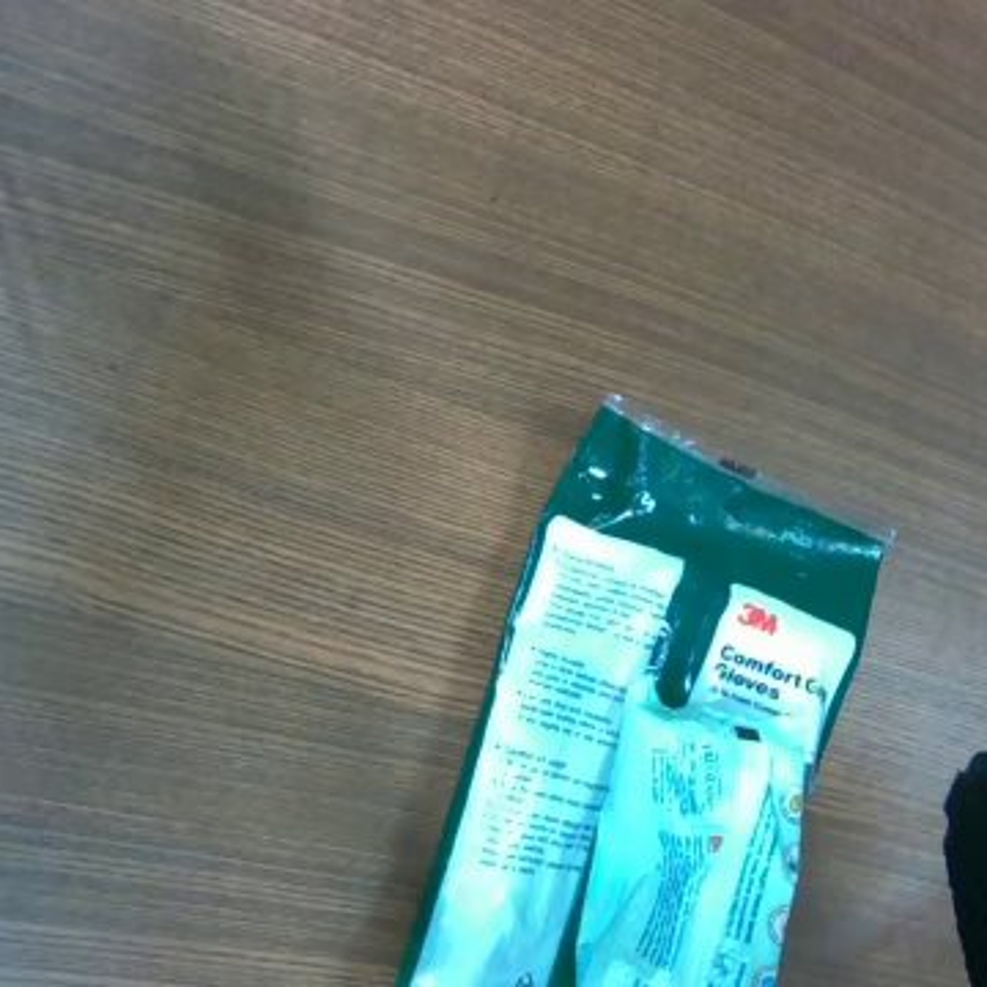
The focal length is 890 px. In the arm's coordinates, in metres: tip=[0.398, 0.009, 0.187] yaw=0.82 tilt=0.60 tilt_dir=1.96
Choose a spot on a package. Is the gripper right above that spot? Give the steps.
Package: at (697, 585)
Where the gripper would land: (312, 647)
Gap right in the image: about 0.133 m
Gap up in the image: about 0.020 m
Image right, in the arm's axes = (cos(yaw), sin(yaw)) = (cos(0.82), sin(0.82)) = (0.682, 0.731)
Image up, in the arm's axes = (-sin(yaw), cos(yaw)) = (-0.731, 0.682)
Move = gap right * image right + gap up * image up = 0.133 * (0.682, 0.731) + 0.020 * (-0.731, 0.682) = (0.076, 0.111) m
New position = tip + move = (0.398, 0.009) + (0.076, 0.111) = (0.474, 0.120) m
Distance to move = sqrt(0.076^2 + 0.111^2) = 0.135 m
Lined up (within 0.02 m)? 0.135 >= 0.02, so no
